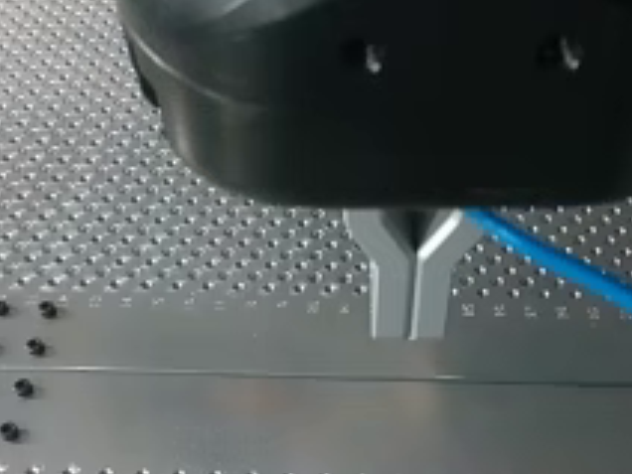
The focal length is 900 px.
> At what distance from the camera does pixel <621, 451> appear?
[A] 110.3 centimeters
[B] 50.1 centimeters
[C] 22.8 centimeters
B
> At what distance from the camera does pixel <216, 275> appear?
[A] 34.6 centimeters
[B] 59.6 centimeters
B
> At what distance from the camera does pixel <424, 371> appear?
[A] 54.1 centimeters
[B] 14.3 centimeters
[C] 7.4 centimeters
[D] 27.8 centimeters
A
